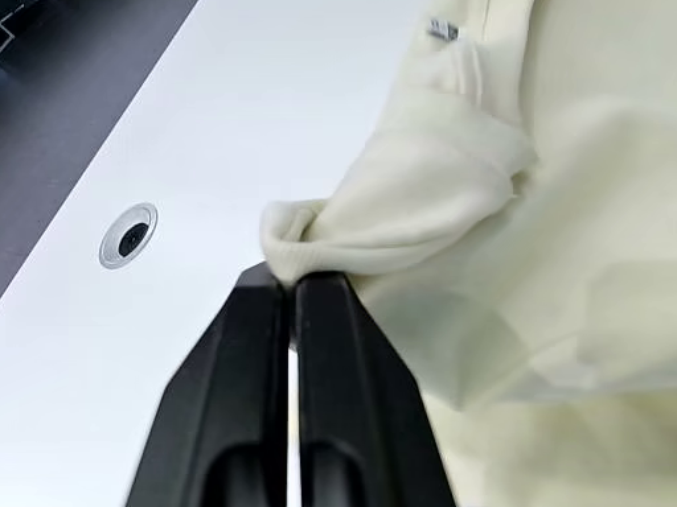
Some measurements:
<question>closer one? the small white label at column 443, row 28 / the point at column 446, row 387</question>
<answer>the point at column 446, row 387</answer>
